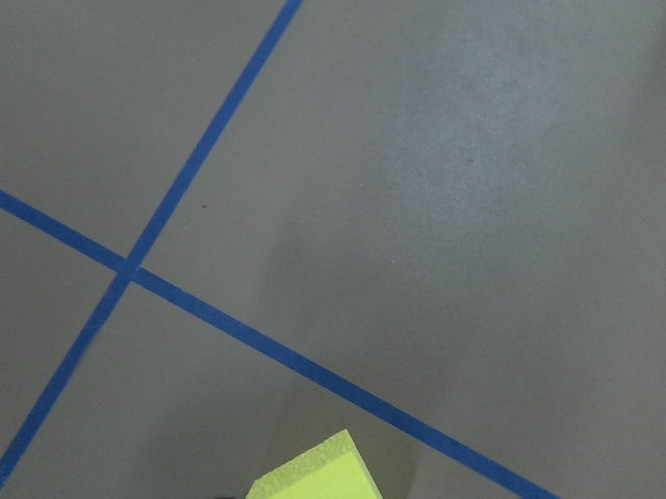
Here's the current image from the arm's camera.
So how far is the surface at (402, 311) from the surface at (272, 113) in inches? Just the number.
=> 6.0
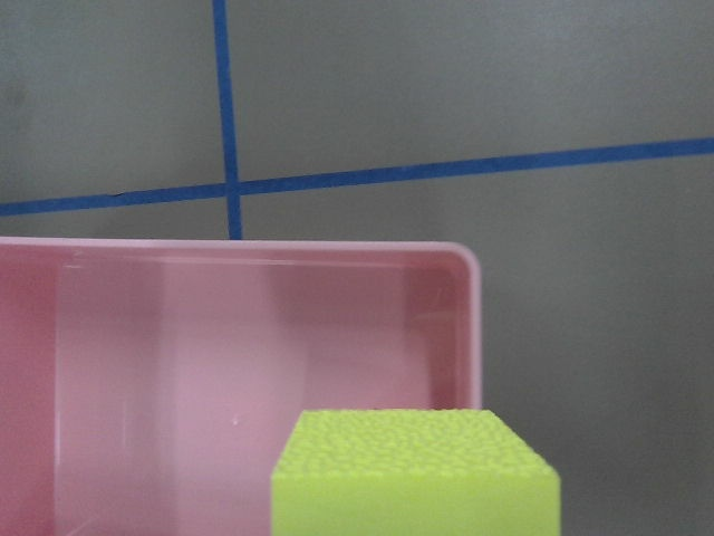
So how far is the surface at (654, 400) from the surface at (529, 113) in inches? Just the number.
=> 7.7
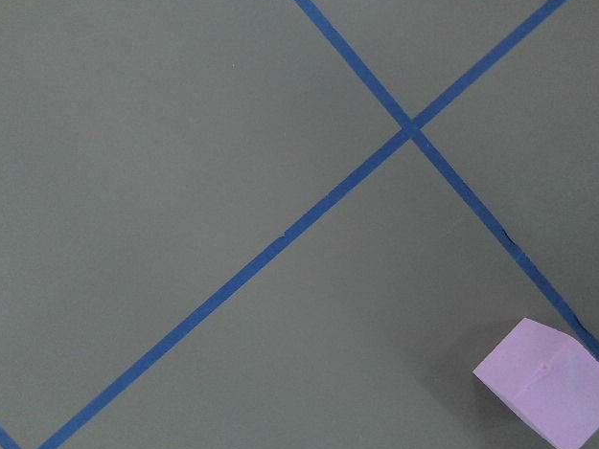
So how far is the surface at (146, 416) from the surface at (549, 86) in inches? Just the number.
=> 16.5
